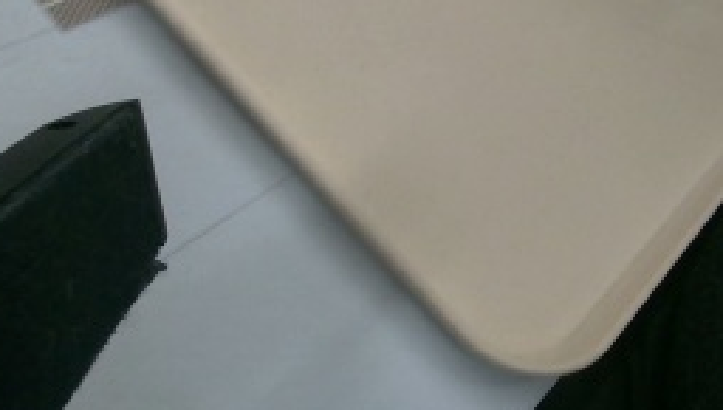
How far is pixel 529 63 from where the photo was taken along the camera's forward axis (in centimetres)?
25.0

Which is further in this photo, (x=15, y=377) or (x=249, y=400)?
(x=249, y=400)

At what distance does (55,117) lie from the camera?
202 millimetres

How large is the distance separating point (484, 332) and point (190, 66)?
0.447ft

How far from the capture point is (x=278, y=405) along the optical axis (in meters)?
0.174

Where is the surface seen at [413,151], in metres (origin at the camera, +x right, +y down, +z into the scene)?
(0.019, -0.019, 0.219)

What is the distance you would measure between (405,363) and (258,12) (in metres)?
0.140

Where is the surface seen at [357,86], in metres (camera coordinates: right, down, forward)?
(-0.001, -0.044, 0.228)

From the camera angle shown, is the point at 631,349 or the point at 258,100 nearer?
the point at 258,100

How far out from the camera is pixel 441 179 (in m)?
0.215

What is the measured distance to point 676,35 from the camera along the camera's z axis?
279mm

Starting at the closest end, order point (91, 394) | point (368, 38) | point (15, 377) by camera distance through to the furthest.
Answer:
point (15, 377) → point (91, 394) → point (368, 38)

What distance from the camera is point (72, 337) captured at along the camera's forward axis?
74 mm

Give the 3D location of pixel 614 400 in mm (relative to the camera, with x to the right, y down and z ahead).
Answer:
(104, 80, 245)

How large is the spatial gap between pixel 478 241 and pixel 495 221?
11mm

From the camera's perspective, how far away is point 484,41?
0.824 feet

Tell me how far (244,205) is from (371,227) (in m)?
0.041

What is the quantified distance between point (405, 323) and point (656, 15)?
20.4 centimetres

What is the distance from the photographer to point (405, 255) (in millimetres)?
193

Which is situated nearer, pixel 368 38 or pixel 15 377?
pixel 15 377

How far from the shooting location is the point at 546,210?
21.8cm

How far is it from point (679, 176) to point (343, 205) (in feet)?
0.464

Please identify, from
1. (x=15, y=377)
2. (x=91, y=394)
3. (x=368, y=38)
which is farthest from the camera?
(x=368, y=38)
